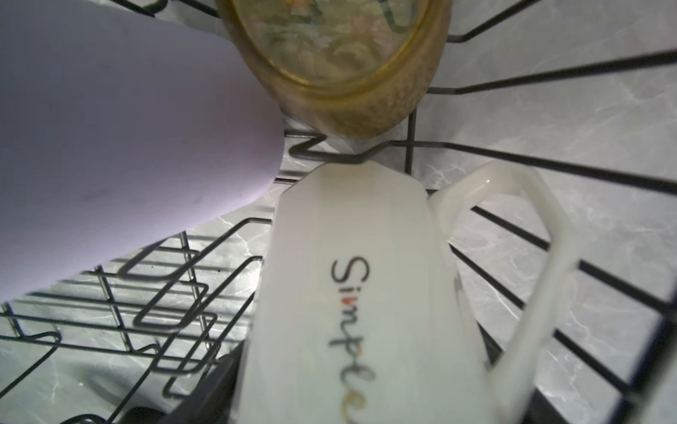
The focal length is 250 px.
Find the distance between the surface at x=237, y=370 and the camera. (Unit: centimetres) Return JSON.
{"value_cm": 8.5}
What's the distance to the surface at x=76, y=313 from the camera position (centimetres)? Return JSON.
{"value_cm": 25.1}
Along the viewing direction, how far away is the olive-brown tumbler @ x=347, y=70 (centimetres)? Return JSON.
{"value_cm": 5.6}
